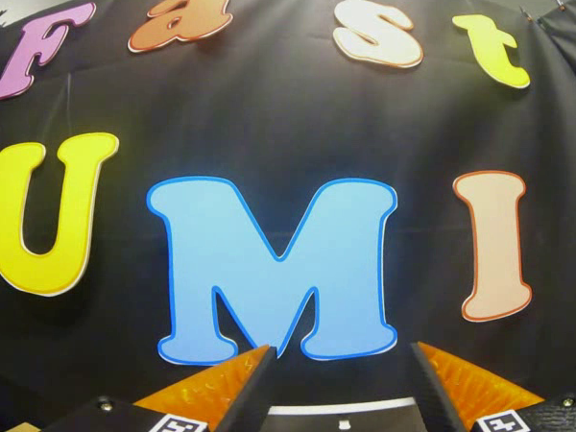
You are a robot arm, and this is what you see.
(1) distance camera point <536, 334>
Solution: 39.8cm
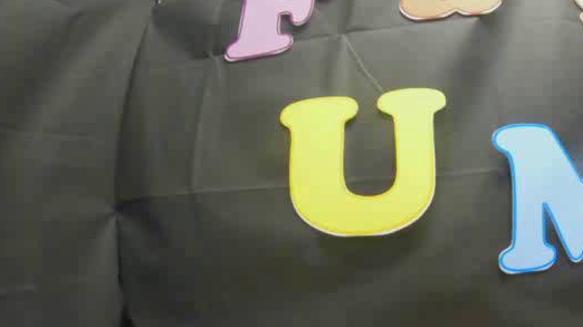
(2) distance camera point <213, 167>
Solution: 84.2cm
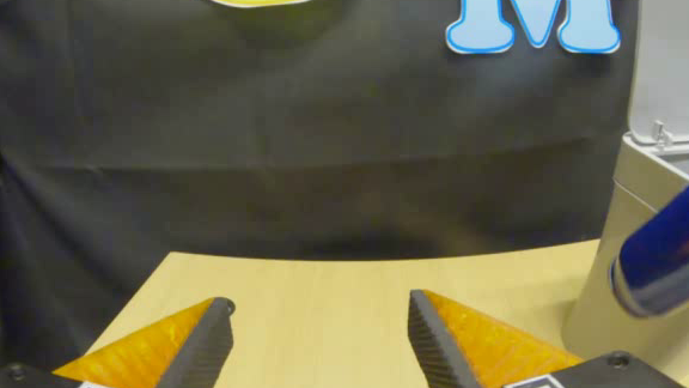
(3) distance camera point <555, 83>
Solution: 58.1cm
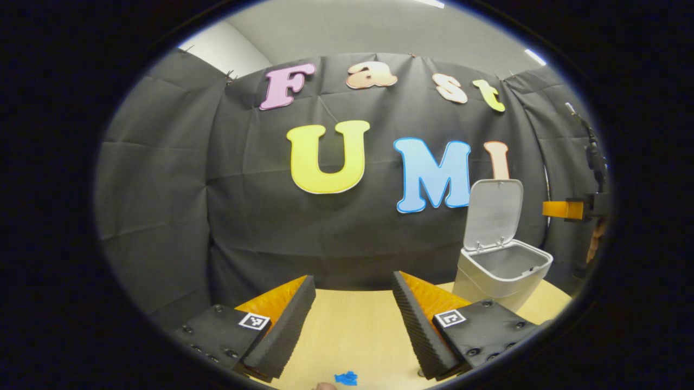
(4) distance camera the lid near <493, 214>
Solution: 35.3cm
